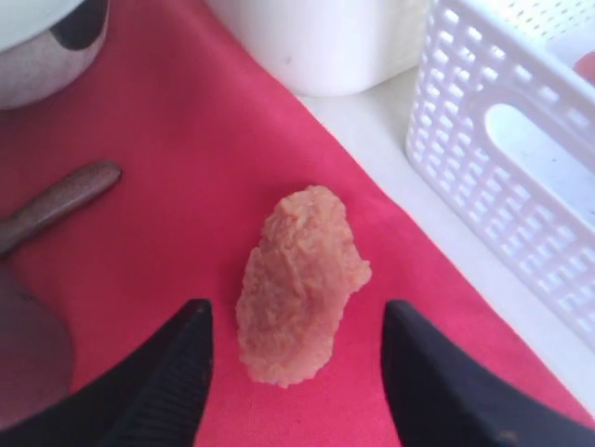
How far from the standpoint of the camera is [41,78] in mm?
195

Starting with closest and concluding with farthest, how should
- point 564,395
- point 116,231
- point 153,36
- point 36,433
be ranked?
point 36,433
point 564,395
point 116,231
point 153,36

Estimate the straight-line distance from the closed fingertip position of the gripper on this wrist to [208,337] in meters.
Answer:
0.022

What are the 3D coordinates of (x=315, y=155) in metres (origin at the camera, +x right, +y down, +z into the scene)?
(0.009, -0.022, 0.195)

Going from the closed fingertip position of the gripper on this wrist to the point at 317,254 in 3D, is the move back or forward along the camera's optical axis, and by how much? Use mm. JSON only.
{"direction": "forward", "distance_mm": 38}

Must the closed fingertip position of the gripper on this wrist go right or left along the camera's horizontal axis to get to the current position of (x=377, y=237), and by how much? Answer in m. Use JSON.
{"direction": "right", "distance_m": 0.032}

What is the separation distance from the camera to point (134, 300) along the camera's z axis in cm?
17.3

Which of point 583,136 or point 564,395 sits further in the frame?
point 564,395

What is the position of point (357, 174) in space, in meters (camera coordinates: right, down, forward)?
(0.026, -0.013, 0.189)

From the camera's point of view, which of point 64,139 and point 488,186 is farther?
point 64,139

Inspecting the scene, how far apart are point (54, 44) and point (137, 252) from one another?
0.289ft

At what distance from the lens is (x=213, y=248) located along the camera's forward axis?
181 millimetres

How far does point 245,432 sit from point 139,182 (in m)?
0.108

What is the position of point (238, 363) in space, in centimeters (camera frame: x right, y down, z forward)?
(-2.0, 5.5, 16.1)

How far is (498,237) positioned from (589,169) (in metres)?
0.058

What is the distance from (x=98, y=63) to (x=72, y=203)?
0.262 ft

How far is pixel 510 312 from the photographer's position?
172mm

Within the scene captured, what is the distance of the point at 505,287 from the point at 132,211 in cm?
15.1

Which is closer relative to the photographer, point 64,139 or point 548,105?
point 548,105

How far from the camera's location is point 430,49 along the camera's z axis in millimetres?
152

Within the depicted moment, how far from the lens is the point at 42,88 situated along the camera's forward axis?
0.202 meters

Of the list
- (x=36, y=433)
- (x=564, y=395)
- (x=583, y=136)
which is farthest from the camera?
(x=564, y=395)

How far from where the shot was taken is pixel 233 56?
221 millimetres

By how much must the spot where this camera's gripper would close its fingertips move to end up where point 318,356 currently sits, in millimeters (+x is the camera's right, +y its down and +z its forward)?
(8, 14, 21)

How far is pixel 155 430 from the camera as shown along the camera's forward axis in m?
0.075

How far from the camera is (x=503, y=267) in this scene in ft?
0.593

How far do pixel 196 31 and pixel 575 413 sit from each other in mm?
223
